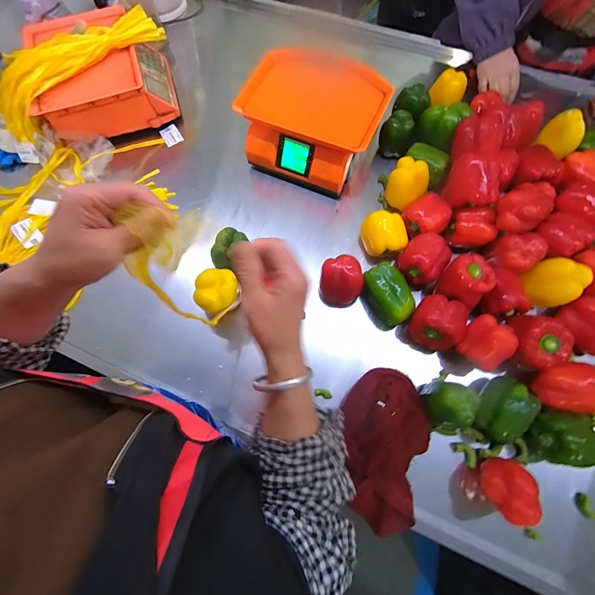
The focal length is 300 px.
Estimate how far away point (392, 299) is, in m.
0.53
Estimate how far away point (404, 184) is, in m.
0.58
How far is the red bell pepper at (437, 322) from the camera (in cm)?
52.7
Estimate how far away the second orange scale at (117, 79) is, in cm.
71.9
